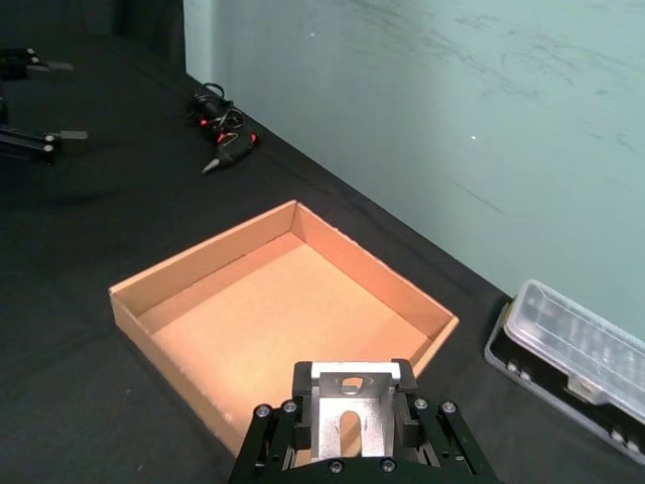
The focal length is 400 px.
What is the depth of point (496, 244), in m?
0.720
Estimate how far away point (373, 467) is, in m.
0.101
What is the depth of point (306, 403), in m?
0.140
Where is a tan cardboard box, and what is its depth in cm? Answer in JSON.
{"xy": [276, 292], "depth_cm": 36.9}
